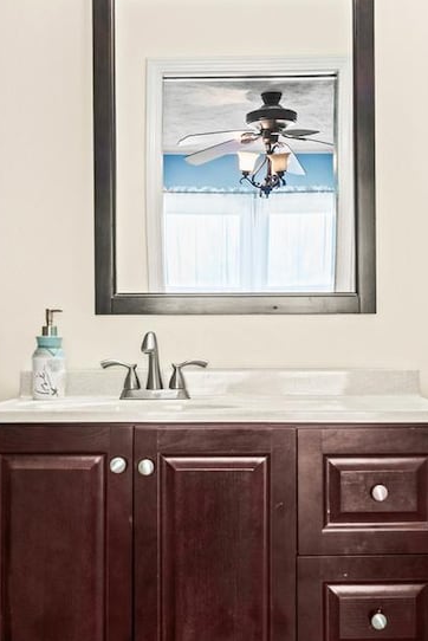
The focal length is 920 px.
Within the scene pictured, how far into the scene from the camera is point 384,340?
2.25 metres

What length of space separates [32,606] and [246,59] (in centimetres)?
136

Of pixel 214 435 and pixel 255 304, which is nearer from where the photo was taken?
pixel 214 435

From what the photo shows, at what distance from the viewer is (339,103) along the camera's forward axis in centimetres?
225

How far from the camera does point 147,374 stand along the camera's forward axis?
7.23ft

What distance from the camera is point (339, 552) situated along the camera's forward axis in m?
1.74

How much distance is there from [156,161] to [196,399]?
584 millimetres

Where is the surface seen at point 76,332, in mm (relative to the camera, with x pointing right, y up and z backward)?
(-337, -31, -2274)

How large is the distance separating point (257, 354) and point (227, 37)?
30.5 inches

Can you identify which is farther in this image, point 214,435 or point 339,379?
point 339,379

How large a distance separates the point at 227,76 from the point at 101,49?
1.02 ft

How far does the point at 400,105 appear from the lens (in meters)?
2.27

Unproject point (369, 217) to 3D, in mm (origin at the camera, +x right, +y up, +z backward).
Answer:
(379, 252, -2244)

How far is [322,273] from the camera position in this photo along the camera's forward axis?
2.25m

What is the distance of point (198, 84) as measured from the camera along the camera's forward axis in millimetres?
2267

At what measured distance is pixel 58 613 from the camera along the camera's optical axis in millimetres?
1752

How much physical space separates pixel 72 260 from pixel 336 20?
34.2 inches

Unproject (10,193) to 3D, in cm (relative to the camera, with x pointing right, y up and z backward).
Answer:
(-50, 31, -229)

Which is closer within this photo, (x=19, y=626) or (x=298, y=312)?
(x=19, y=626)

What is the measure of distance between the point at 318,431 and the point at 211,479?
0.74 feet

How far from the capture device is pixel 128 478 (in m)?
1.76
